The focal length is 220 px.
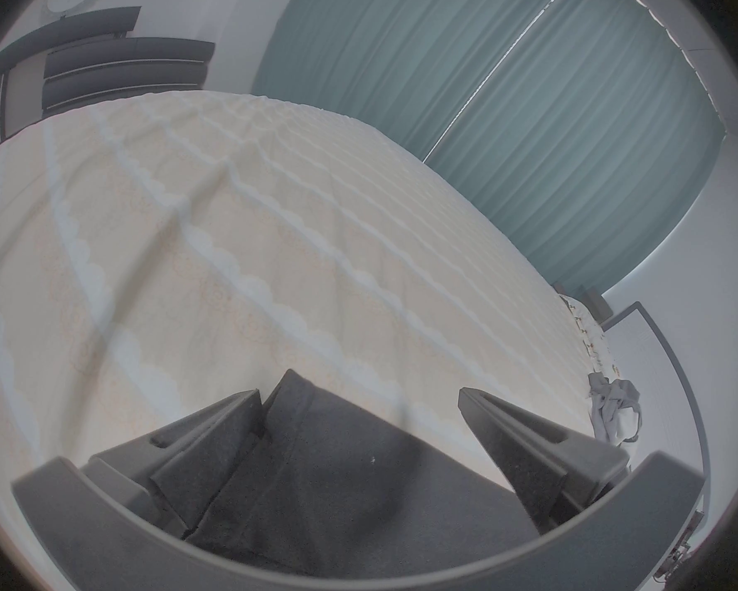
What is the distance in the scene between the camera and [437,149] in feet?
3.901

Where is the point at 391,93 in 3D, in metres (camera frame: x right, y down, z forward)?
(0.163, -1.302, 1.062)

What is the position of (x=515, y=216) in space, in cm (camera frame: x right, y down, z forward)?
(98.7, -52.0, 123.0)

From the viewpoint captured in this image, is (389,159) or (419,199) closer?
(419,199)

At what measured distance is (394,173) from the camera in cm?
47.8

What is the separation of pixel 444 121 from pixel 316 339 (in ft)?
5.038

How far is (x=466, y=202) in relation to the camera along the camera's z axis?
919mm

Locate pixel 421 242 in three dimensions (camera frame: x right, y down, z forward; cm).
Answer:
(7.4, -7.5, 29.7)

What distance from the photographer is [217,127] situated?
0.660 feet

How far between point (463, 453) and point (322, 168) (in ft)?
1.189

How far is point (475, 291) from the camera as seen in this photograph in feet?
1.005

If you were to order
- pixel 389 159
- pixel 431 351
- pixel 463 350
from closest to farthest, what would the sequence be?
pixel 431 351 < pixel 463 350 < pixel 389 159

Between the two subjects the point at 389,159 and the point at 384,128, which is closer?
the point at 389,159

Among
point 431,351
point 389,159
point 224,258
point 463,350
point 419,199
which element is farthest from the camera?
point 389,159

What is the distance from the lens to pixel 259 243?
14.4 centimetres

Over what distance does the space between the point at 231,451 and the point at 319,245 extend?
155mm

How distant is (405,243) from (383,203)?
0.088 m

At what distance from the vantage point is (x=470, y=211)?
2.658 feet

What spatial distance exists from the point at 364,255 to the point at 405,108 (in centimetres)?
148.3

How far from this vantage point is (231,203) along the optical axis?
0.149m

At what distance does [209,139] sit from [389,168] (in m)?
0.418

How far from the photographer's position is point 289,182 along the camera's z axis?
0.694 feet

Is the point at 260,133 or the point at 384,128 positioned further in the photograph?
the point at 384,128
